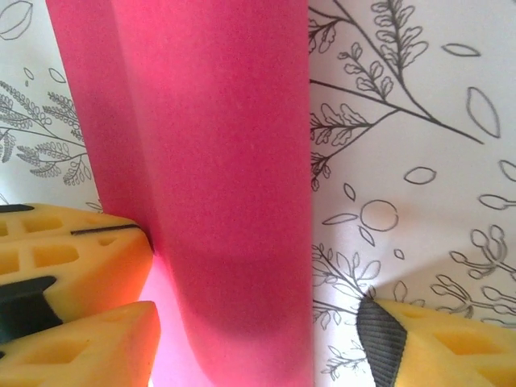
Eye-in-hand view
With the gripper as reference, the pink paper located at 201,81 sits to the left.
